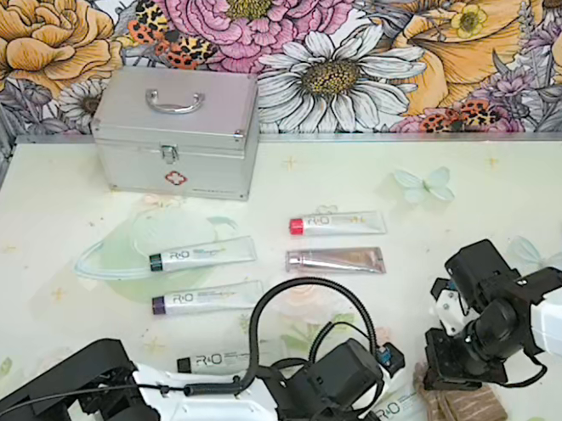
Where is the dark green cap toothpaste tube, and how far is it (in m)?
(220, 251), 1.057 m
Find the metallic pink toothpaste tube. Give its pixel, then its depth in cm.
(362, 259), 105.6 cm
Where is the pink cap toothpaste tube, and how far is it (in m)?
(348, 223), 1.092 m
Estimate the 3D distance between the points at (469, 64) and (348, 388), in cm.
67.3
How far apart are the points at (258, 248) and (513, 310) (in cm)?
50.0
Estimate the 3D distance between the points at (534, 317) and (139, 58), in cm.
79.7
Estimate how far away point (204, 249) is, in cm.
106.1
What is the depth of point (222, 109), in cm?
106.5
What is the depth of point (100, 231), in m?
1.105
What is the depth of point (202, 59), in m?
1.139
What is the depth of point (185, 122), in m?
1.054
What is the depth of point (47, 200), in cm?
116.7
